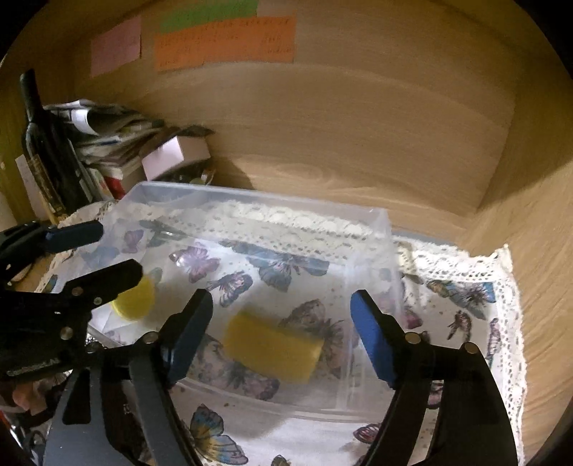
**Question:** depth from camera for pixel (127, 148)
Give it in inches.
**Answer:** 8.5 in

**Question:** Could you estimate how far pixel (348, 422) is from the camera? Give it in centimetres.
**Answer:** 11.9 cm

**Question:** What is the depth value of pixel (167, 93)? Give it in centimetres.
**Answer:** 24.4 cm

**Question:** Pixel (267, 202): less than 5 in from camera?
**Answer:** no

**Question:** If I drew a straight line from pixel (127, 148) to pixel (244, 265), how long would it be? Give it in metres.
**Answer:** 0.213 m

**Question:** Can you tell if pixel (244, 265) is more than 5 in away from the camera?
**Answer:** yes

